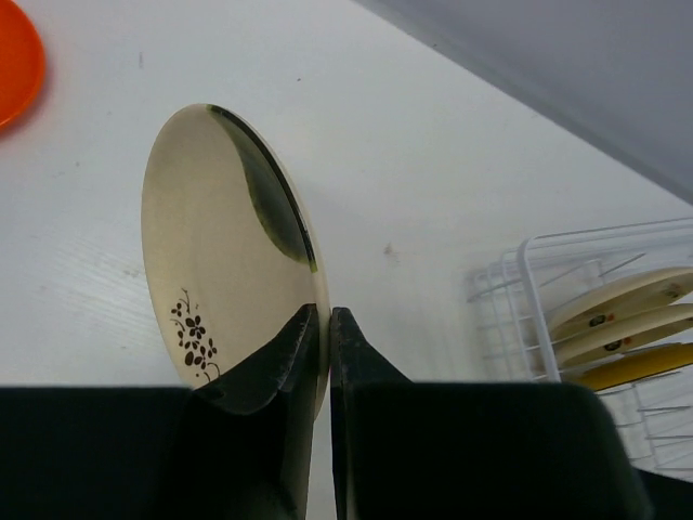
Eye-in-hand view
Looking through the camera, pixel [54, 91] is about 353 mm away.
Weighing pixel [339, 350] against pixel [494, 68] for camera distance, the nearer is pixel [339, 350].
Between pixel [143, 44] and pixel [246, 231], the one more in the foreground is pixel [246, 231].
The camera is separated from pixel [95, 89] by 365 mm.
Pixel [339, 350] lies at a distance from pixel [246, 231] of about 94 mm.
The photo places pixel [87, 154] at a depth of 351 mm.
